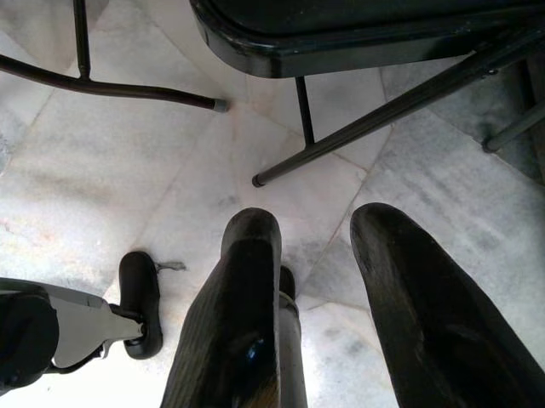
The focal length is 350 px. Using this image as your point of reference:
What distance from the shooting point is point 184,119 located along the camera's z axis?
68.2cm

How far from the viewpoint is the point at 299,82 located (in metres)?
0.502

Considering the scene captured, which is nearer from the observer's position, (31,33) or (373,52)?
(373,52)

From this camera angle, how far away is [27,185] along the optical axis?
0.688 meters

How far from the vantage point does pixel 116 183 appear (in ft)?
2.228

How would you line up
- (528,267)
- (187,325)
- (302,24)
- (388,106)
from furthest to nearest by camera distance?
(528,267), (388,106), (302,24), (187,325)

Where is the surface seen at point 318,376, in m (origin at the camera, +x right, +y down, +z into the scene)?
(0.084, 0.317, 0.627)

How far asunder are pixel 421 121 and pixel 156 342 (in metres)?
0.635

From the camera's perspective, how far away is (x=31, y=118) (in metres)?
0.707

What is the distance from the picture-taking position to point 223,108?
2.211 feet

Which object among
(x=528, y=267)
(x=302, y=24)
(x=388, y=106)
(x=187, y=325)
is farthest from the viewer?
(x=528, y=267)

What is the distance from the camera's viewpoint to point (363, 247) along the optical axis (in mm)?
93

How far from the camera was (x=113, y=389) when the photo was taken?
0.646m

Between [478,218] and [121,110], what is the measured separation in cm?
71.2

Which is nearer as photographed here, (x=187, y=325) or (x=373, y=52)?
(x=187, y=325)

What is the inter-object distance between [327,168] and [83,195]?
475mm

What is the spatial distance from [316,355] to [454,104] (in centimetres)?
53.4

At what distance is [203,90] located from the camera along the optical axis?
26.81 inches

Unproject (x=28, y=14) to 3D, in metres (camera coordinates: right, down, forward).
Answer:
(-0.494, -0.377, 0.713)

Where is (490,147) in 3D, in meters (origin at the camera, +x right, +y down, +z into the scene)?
(0.398, -0.096, 0.636)

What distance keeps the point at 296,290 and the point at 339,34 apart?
0.497 meters

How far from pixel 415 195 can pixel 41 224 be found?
28.18 inches

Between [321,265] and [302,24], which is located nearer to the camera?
[302,24]
